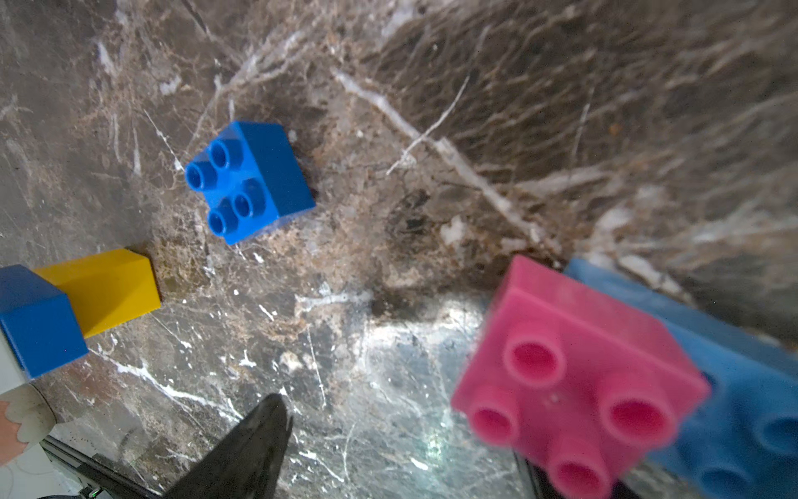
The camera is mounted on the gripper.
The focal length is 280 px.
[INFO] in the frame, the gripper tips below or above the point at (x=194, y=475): above
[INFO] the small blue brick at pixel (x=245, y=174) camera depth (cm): 9.3
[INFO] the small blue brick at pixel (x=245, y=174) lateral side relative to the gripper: left
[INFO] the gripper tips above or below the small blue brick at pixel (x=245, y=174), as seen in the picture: below
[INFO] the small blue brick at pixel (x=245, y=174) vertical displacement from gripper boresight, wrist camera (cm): 6.7 up
